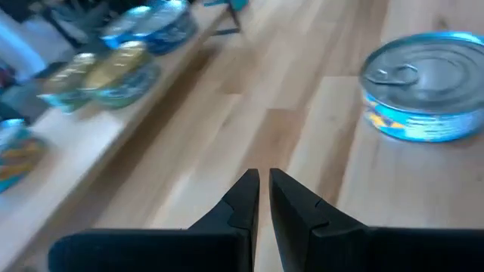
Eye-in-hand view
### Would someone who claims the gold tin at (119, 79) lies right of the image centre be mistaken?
yes

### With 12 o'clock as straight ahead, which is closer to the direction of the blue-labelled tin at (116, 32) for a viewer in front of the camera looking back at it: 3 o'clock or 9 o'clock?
3 o'clock

